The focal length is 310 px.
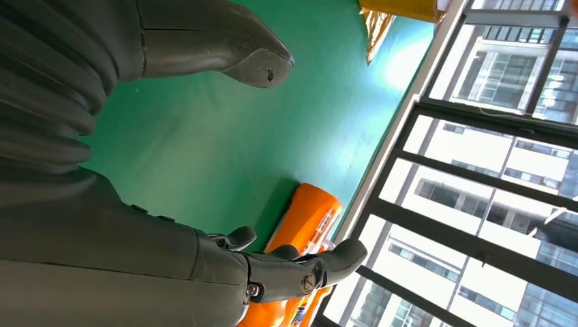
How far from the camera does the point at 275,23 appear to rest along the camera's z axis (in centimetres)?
34.2

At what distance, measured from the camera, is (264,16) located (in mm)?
326

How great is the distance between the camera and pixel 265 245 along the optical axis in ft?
1.574

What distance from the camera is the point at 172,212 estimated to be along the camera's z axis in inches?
12.15
